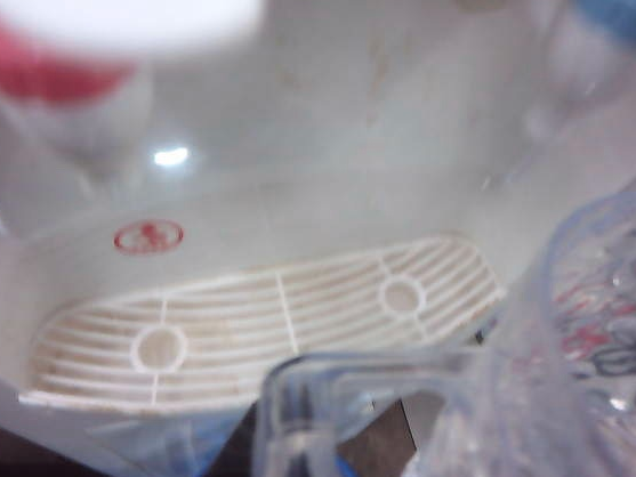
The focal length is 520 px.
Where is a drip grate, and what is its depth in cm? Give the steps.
Pixel: (266, 318)
Edges: (31, 377), (501, 291)
Apparent span = √((501 − 31)² + (377 − 291)²) = 478 px
Actual span ≈ 22.7 cm
Depth = focal length × actual span ÷ apparent span = 520 × 22.7 ÷ 478 = 24.7 cm
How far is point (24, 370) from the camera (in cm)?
21.8
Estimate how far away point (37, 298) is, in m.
0.218
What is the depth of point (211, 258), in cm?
24.1
